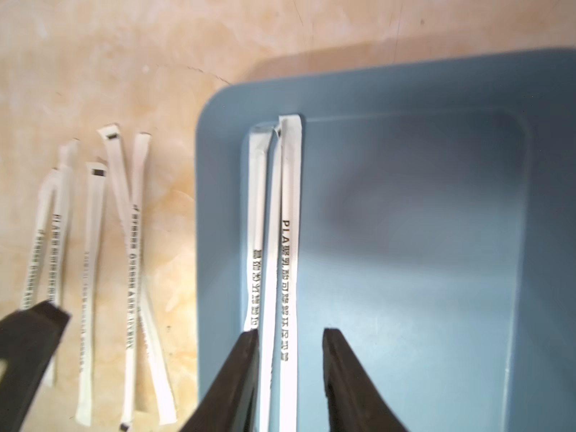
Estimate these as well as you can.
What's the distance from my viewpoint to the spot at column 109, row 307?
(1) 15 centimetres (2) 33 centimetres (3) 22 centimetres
(3)
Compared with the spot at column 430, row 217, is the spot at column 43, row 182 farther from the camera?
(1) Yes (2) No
(1)
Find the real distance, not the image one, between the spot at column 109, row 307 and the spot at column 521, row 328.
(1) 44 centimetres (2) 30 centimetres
(2)
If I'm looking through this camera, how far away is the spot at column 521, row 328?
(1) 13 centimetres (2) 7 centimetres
(1)
